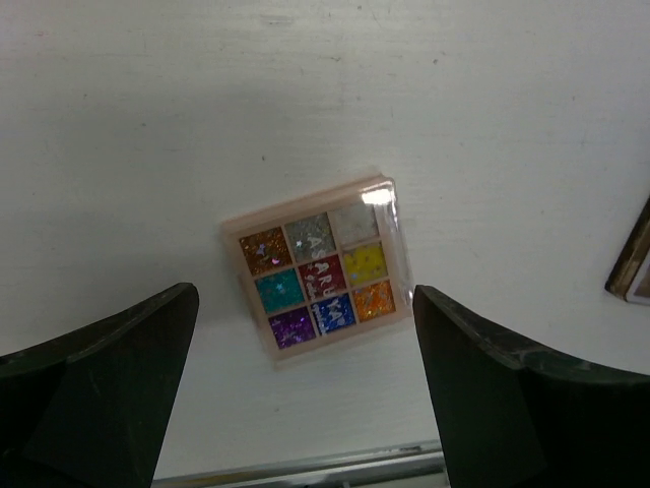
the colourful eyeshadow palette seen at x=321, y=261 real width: 7cm.
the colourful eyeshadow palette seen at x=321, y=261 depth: 17cm.
